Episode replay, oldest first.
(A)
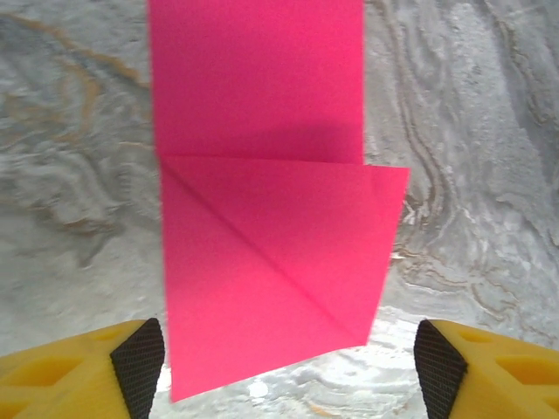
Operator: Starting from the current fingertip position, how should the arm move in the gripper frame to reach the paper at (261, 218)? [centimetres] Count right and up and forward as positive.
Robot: (-1.1, +0.9, +5.5)
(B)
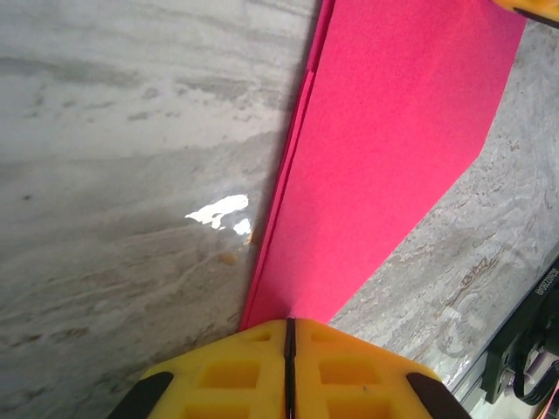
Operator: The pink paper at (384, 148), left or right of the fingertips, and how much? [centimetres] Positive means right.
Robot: +2.7
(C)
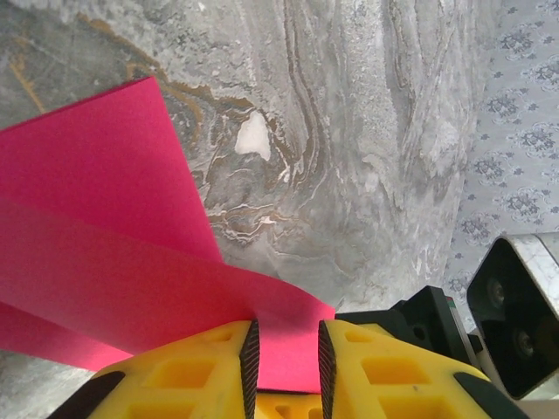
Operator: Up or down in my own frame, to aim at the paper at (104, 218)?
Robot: up
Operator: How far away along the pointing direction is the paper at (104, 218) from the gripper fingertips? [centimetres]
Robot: 0.8
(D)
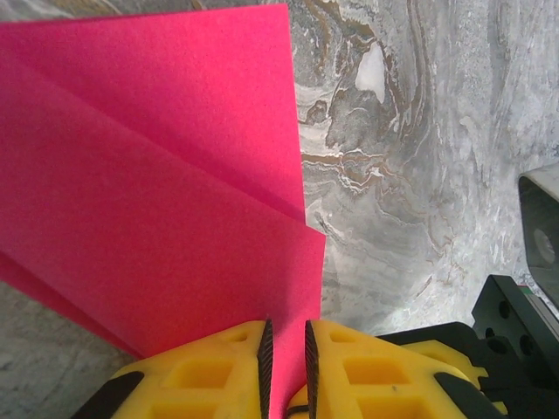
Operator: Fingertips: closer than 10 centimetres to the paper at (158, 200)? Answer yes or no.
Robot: yes
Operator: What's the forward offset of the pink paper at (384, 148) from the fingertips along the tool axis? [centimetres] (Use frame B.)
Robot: 2.6
